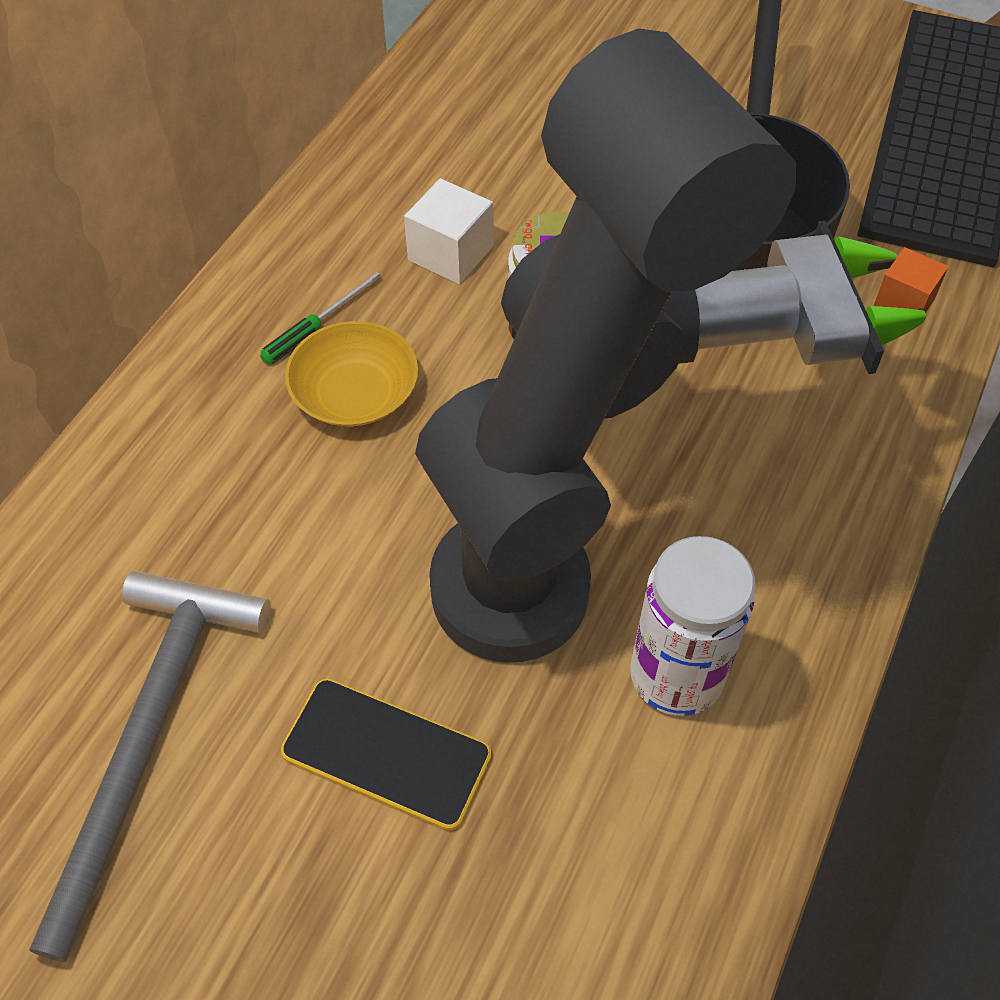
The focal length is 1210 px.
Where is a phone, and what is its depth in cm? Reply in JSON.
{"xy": [387, 753], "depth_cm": 86.9}
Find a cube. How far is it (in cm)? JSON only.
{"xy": [449, 230], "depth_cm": 108.6}
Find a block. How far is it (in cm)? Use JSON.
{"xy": [911, 282], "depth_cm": 87.8}
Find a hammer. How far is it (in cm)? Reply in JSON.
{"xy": [139, 738], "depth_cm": 85.8}
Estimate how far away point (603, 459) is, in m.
1.021
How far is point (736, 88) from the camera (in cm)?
128.4
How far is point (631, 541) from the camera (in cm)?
97.6
